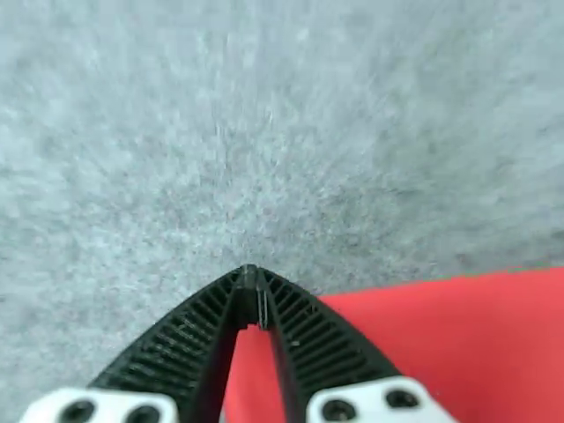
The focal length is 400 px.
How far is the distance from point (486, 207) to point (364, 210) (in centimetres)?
4.8

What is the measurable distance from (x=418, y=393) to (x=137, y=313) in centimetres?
9.9

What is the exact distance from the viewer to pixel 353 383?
3.12 inches

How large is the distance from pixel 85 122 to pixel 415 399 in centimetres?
13.1

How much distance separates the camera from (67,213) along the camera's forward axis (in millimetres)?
140

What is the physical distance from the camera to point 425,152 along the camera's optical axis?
0.153m

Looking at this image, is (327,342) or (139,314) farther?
(139,314)

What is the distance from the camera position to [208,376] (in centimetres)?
8.5

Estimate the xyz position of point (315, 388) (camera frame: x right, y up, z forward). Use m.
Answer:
(0.008, -0.035, 0.078)

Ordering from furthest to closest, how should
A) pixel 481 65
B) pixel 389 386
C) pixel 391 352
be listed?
pixel 481 65, pixel 391 352, pixel 389 386

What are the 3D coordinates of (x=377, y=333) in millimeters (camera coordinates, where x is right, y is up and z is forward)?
(33, -40, 128)

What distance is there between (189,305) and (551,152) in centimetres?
14.8

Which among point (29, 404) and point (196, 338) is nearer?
point (196, 338)

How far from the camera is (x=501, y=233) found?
0.506ft

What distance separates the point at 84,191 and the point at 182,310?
6.6 cm

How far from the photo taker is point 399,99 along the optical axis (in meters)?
0.152

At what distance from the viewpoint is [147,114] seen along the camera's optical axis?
0.143m

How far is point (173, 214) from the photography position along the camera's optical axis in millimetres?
143

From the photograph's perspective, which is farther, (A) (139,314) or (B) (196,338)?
(A) (139,314)

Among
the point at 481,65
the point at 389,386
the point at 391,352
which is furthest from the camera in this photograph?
the point at 481,65

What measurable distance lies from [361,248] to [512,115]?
0.079 m

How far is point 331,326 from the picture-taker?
0.098m

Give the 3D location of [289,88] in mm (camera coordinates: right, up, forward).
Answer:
(6, 44, 148)
